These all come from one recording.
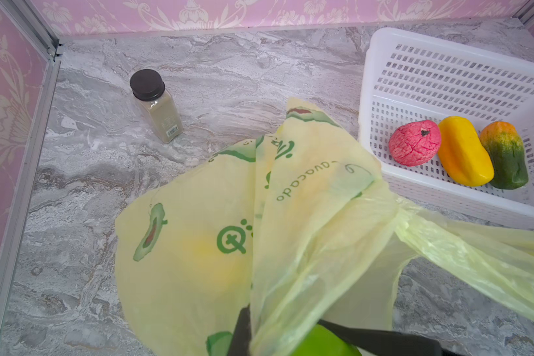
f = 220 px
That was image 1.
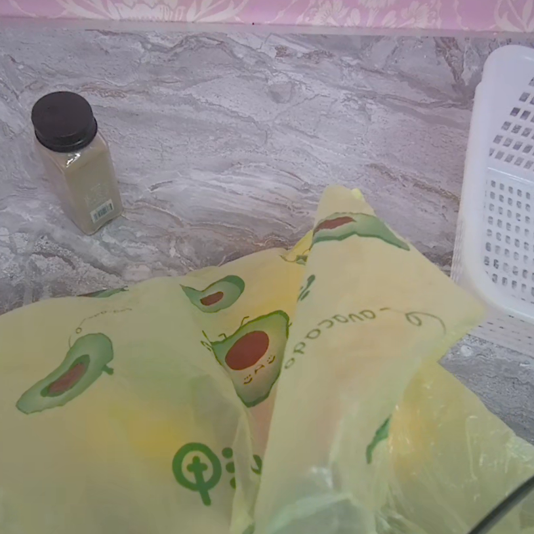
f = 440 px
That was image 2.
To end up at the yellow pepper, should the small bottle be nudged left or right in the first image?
Right
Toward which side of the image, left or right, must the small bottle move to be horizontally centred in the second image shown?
Right
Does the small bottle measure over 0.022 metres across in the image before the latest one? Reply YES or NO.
YES
